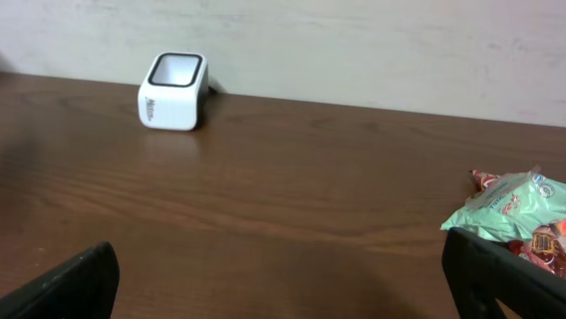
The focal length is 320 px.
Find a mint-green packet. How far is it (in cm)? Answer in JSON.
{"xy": [528, 201], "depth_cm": 31.7}
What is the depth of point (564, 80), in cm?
52.0
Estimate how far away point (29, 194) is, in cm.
35.6
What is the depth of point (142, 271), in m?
0.280
